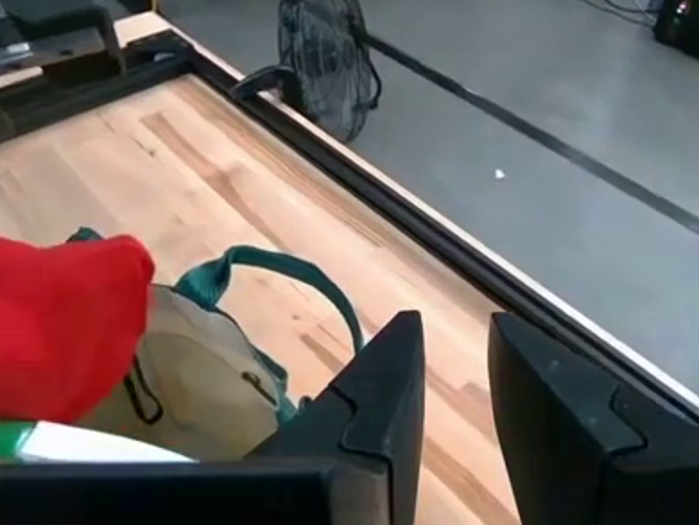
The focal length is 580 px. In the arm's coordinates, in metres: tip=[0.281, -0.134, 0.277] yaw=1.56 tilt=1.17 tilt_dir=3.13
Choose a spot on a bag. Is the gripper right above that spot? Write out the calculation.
Bag: at (201, 404)
Going straight down, the gripper lands: below the image
Gap right in the image ≈ -0.105 m
Gap up in the image ≈ 0.069 m
Image right, in the arm's axes = (cos(yaw), sin(yaw)) = (cos(1.56), sin(1.56)) = (0.011, 1.000)
Image up, in the arm's axes = (-sin(yaw), cos(yaw)) = (-1.000, 0.011)
Move = gap right × image right + gap up × image up = -0.105 × (0.011, 1.000) + 0.069 × (-1.000, 0.011) = (-0.070, -0.104) m
Goal = tip + move = (0.281, -0.134) + (-0.070, -0.104) = (0.211, -0.238) m
Distance to move = √((-0.070)² + (-0.104)²) = 0.125 m
Lined up (within 0.02 m)? 0.125 ≥ 0.02, so no
